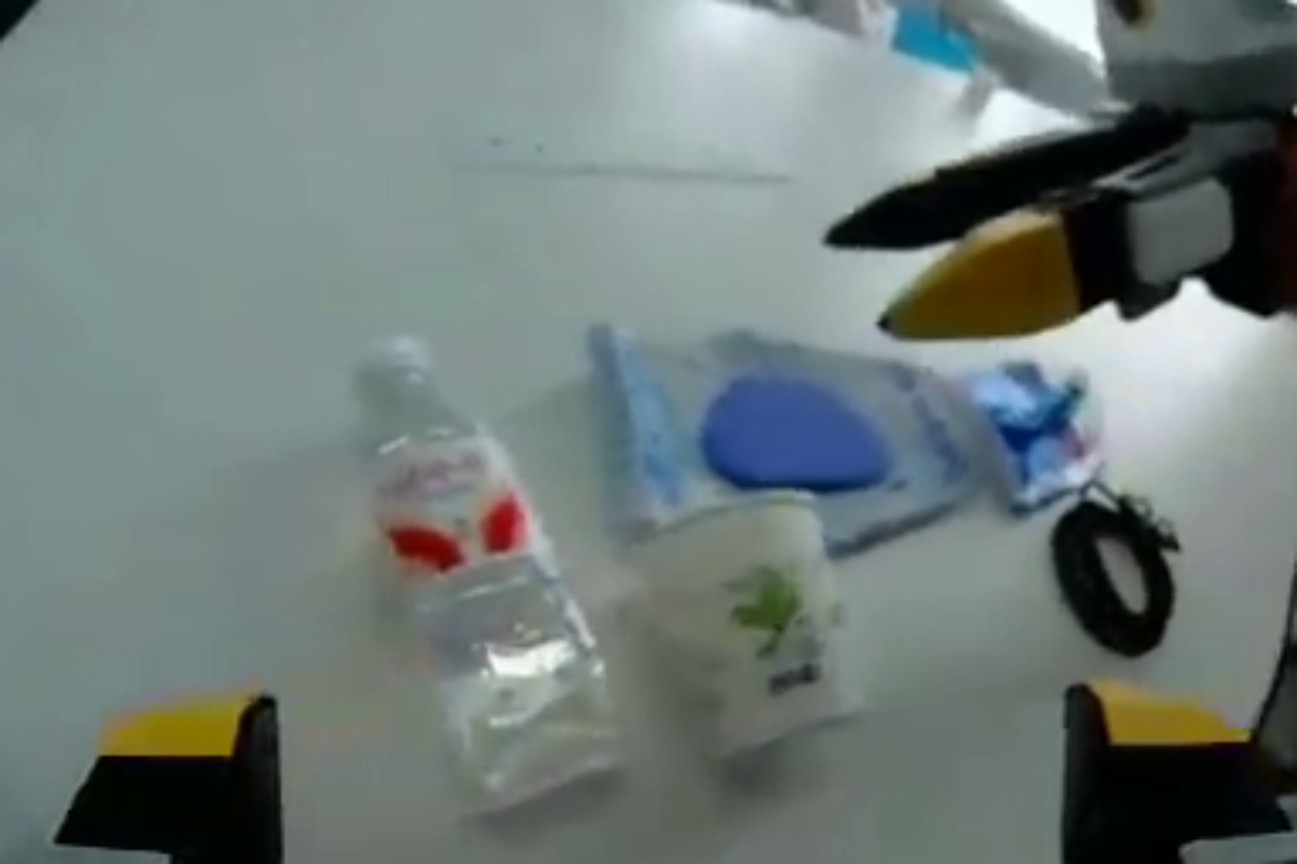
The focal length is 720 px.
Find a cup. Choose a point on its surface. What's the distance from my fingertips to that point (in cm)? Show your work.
Where the fingertips would meet: at (636, 674), depth ~ 12.4 cm
Cup: at (736, 604), depth ~ 22.4 cm
Ahead = object depth - fingertip depth = 22.4 - 12.4 = 10.0 cm
Right of the fingertips ~ 3.0 cm
Down from the fingertips ~ 1.6 cm
Straight-line distance = sqrt(ahead**2 + right**2 + down**2) = sqrt(10.0**2 + 3.0**2 + 1.6**2) = 10.6 cm
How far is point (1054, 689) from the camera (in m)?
0.30
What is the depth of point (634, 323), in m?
0.40
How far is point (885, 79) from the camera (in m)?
1.03
